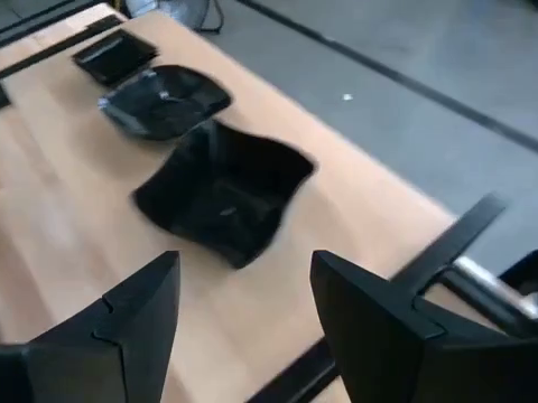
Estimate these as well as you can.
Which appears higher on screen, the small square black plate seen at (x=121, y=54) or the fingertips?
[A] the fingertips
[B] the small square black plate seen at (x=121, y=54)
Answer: B
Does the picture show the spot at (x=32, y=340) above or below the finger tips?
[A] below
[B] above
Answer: A
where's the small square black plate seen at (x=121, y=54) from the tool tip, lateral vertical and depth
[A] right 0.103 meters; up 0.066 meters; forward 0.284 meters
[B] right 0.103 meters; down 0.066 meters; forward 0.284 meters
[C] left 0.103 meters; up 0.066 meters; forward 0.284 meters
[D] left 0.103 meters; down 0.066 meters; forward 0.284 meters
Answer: C
